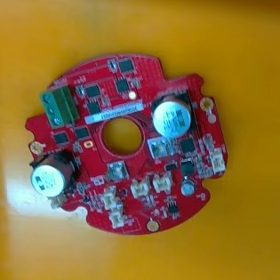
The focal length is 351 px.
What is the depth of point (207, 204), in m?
0.194
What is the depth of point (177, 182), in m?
0.171
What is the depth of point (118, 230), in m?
0.183
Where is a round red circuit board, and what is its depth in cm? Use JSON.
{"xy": [125, 143], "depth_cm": 16.9}
